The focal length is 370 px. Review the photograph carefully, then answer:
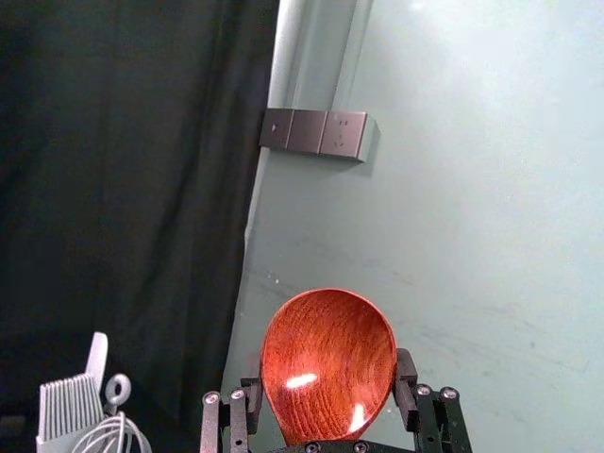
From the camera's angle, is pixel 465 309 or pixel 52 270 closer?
pixel 465 309

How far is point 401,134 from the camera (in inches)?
26.81

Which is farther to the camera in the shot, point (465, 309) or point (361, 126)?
point (361, 126)

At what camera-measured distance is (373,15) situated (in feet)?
2.368

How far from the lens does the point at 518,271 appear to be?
22.01 inches

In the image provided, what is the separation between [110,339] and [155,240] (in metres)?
0.238

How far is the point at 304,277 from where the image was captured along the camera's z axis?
803 mm

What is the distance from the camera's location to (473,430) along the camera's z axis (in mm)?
588

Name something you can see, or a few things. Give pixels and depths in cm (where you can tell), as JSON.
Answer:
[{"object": "glossy reddish-brown wooden spoon", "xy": [325, 344]}, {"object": "boxy brownish wall sockets", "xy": [307, 131], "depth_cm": 75.3}]

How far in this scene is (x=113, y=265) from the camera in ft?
2.527

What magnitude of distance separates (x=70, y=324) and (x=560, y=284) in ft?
2.886

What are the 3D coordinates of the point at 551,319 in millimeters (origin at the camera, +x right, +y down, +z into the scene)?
(361, 133, 532)

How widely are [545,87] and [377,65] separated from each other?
292mm

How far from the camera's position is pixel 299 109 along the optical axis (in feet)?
2.517

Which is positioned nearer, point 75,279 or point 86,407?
point 86,407

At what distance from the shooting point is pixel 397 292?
26.50 inches

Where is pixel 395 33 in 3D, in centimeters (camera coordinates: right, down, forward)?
(17.7, -36.4, 69.3)

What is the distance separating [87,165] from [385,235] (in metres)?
0.571
